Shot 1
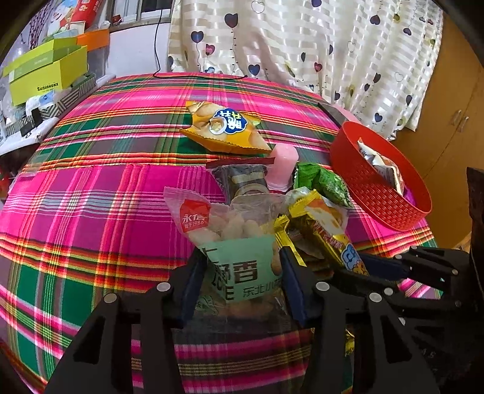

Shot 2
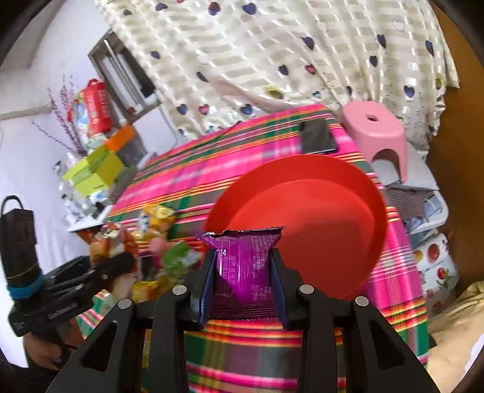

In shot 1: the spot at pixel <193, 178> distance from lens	0.19 meters.
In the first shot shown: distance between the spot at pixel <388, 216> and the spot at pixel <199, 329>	0.25 meters.
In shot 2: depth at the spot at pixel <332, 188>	0.25 meters.
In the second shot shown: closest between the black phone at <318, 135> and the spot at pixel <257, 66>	The black phone at <318, 135>.
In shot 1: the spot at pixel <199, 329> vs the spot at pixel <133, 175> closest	The spot at pixel <199, 329>.
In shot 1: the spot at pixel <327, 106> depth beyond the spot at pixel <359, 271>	0.35 meters.
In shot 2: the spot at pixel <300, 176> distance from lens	0.28 meters.
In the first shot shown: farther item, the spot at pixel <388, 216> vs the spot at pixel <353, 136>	The spot at pixel <353, 136>.
